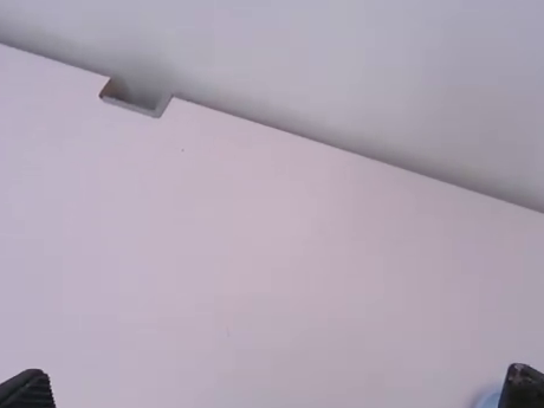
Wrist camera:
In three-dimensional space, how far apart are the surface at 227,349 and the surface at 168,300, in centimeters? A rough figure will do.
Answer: 6 centimeters.
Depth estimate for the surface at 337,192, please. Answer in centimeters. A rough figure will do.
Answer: 43 centimeters.
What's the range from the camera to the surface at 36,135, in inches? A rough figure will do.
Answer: 16 inches.
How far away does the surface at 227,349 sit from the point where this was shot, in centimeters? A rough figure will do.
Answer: 34 centimeters.
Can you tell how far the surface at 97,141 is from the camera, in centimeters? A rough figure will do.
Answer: 42 centimeters.
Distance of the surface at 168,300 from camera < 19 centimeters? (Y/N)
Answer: N.
